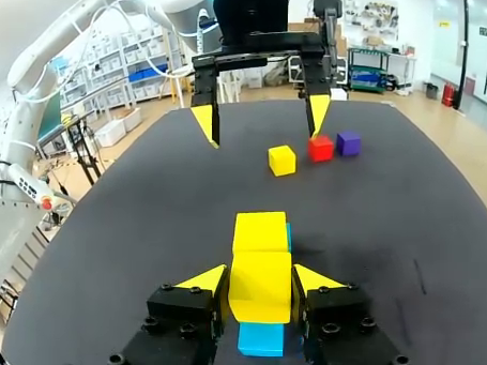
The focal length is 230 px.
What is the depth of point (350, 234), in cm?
22.7
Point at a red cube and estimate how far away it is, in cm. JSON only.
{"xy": [321, 148], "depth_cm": 33.3}
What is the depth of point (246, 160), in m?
0.36
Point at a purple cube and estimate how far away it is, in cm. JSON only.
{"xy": [348, 139], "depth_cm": 33.8}
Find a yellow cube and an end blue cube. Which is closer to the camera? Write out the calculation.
Yellow cube: at (280, 156), depth ≈ 31.1 cm
End blue cube: at (259, 338), depth ≈ 12.6 cm
Compare the depths: 12.6 < 31.1
Answer: end blue cube
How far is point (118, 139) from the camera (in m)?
2.53
